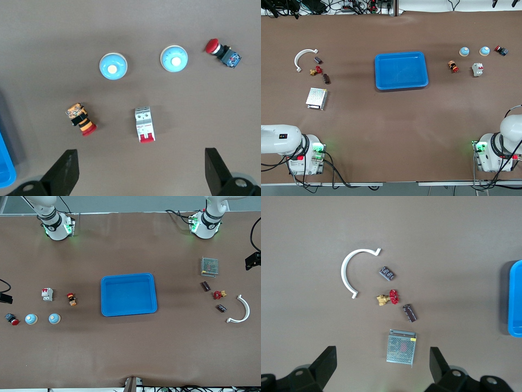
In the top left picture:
To grasp the breaker at (145, 124), the gripper must open about four centimetres.
The distance from the camera to the switch at (81, 119) is fifty centimetres.
Measured along its longest side, the breaker at (145, 124) is about eight centimetres.
Looking through the camera, the breaker at (145, 124) is about forty-eight centimetres away.
